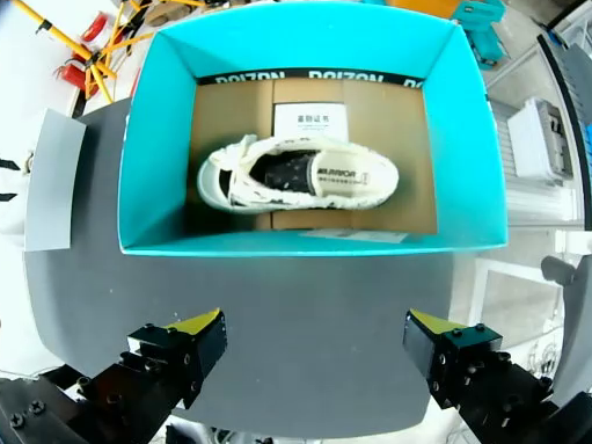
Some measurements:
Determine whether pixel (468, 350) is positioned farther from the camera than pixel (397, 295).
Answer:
No.
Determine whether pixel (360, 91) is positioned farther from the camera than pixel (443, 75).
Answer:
Yes.
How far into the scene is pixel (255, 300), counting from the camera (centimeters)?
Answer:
35.2 centimeters.
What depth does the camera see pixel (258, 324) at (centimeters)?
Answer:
35.1 centimeters.
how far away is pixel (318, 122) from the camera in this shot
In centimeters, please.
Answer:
34.8 centimeters.
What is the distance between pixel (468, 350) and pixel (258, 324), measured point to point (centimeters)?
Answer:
33.3 centimeters.
